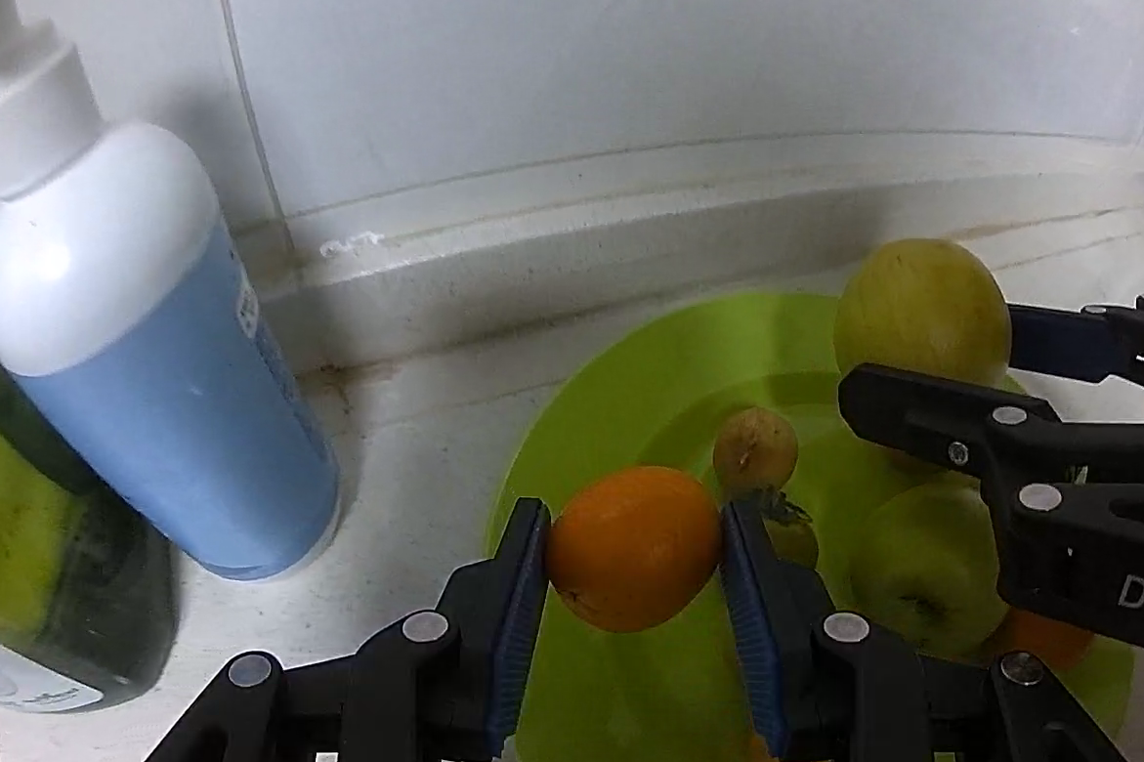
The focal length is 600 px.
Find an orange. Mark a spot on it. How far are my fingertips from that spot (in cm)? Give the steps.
Where the fingertips would meet: pixel (633, 519), depth ≈ 13.1 cm
Orange: pixel (638, 543), depth ≈ 10.2 cm
Forward = object depth - fingertip depth = 10.2 - 13.1 = -2.9 cm
Right of the fingertips ≈ 0.1 cm
Down from the fingertips ≈ -0.3 cm
Total distance = √(forward² + right² + down²) = √((-2.9)² + 0.1² + (-0.3)²) = 2.9 cm
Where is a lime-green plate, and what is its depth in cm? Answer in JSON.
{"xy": [632, 733], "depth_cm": 13.0}
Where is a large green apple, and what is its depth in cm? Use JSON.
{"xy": [920, 305], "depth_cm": 13.5}
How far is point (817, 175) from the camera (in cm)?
24.1
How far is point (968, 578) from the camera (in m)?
0.13
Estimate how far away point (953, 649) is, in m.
0.13
